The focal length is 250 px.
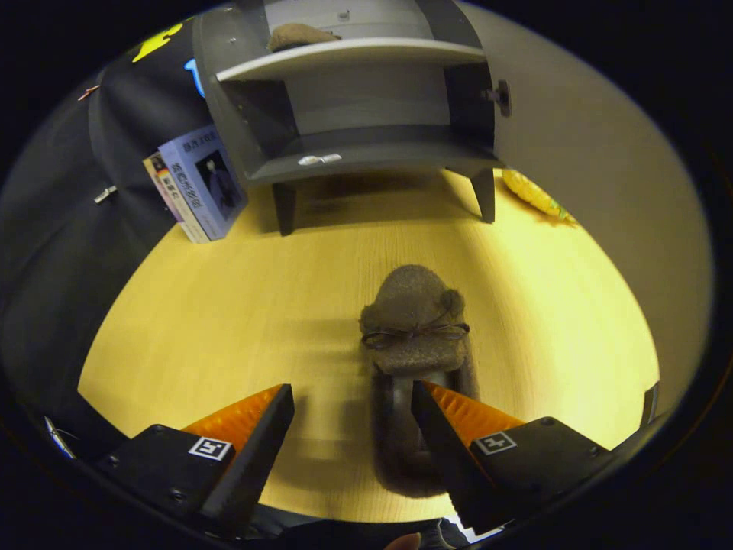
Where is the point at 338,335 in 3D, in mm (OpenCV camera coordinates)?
(-28, 71, 248)

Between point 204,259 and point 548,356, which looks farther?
point 204,259

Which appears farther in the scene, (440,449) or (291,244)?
(291,244)

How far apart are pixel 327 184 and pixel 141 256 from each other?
0.803 m

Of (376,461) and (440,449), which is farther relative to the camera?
(376,461)

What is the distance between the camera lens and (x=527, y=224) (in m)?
0.340

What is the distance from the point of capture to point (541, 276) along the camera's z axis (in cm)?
26.6

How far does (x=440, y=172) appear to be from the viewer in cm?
48.1

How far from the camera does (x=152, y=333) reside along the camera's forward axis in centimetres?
27.0

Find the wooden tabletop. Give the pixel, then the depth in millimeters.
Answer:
(224,321), 278 millimeters

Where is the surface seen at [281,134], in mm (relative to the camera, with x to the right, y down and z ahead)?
(-156, -310, 385)

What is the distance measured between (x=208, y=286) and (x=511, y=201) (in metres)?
0.546

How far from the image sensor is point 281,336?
25.4 centimetres

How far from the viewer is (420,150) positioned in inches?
11.52

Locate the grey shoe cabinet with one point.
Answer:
[353,145]

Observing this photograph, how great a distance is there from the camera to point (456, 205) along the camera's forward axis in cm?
38.8

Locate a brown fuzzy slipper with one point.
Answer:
(414, 313)

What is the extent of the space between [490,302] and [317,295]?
200 millimetres

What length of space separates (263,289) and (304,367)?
5.54 inches

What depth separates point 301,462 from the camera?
153mm
